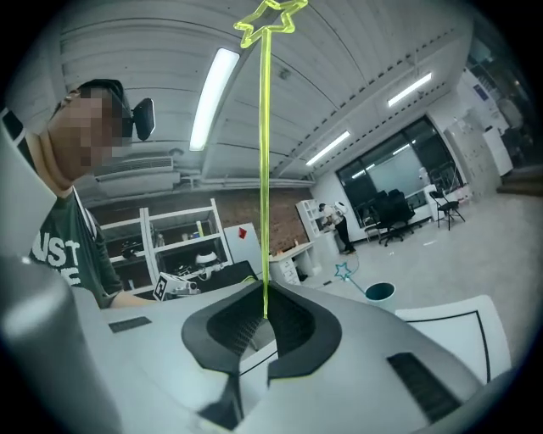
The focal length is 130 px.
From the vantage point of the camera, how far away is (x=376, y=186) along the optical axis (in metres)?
3.349

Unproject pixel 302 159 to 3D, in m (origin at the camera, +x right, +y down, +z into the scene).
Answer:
(0.899, -1.618, 3.383)

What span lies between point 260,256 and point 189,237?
1.155 meters

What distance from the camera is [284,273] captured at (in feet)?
7.596

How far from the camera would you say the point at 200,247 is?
206.5cm

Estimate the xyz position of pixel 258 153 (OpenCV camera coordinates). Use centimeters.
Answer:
(-26.2, -136.7, 259.6)

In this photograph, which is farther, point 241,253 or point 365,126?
point 365,126

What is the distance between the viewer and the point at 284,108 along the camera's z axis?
166.1 cm

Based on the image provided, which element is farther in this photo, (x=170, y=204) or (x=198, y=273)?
(x=170, y=204)

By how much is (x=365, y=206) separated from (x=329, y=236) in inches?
65.59

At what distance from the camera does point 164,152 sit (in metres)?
1.545

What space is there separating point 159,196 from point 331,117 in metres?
3.671

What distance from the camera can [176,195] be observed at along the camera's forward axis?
2.181m

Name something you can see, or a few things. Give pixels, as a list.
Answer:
- star stick [265, 169]

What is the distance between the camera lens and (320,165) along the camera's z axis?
163.46 inches

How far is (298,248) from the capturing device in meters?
2.881

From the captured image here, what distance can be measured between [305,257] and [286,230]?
0.951 meters

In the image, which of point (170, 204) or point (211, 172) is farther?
point (211, 172)
